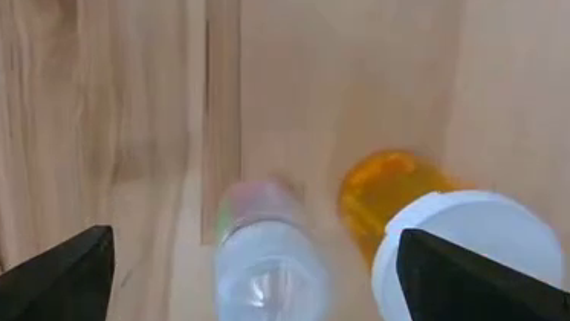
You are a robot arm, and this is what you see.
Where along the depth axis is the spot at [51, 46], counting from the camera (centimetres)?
Roughly 16.6 cm
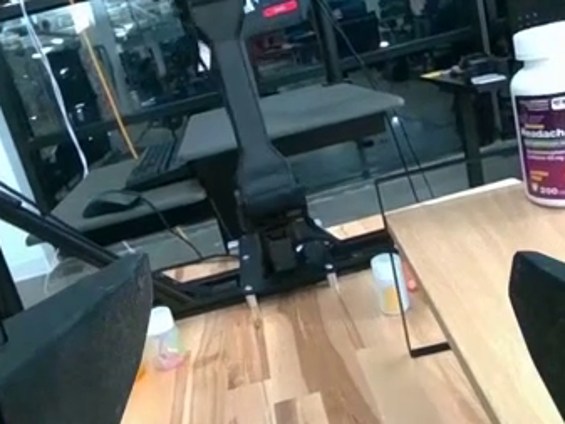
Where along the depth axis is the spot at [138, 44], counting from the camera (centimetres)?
Roughly 373.7 cm
